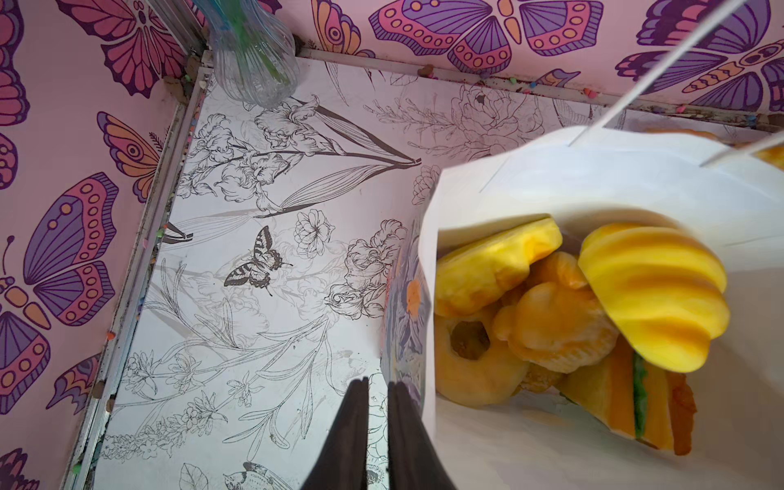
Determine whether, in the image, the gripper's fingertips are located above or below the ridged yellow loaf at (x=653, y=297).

below

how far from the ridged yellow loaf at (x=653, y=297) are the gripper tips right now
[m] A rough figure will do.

0.17

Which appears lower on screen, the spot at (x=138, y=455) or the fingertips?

the spot at (x=138, y=455)

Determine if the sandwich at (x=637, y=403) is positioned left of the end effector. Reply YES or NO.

NO

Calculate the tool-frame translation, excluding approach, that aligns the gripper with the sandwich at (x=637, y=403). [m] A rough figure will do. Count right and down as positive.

0.16, 0.08

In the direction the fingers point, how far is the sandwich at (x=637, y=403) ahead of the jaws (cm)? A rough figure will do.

5

